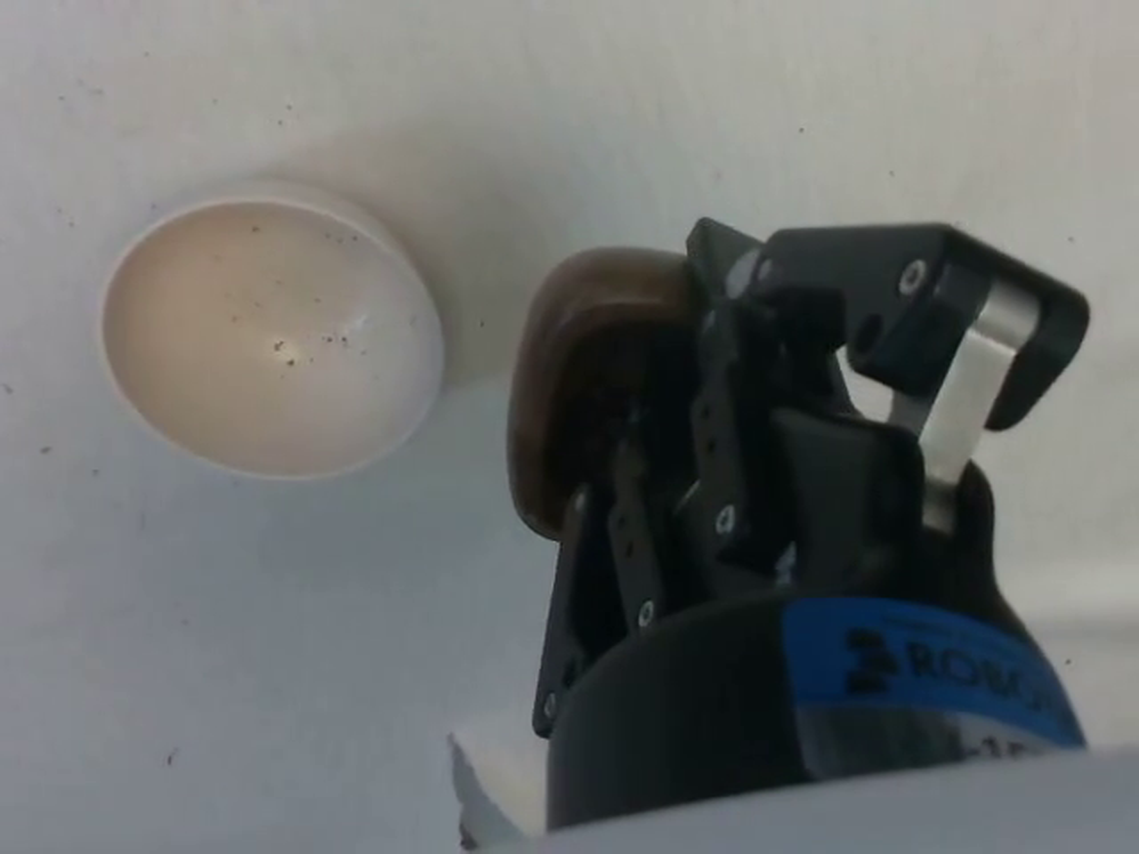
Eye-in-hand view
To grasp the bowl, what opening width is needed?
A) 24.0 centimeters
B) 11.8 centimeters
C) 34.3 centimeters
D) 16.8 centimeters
B
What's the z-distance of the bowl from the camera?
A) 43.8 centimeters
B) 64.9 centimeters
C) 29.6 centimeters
A
